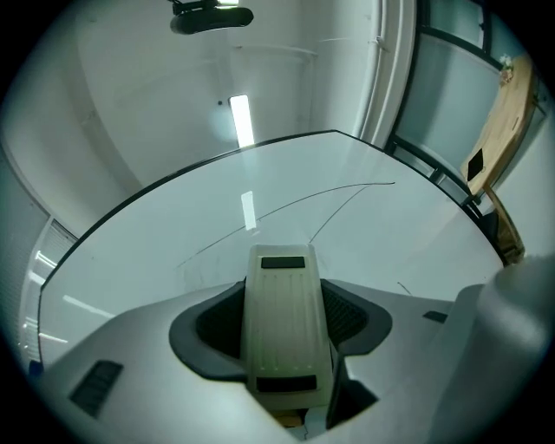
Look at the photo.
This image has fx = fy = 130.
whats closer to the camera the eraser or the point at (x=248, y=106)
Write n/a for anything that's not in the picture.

eraser

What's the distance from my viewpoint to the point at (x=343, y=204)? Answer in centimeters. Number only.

18.1

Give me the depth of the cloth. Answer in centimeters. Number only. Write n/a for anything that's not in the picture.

n/a

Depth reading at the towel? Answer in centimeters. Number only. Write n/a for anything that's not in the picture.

n/a

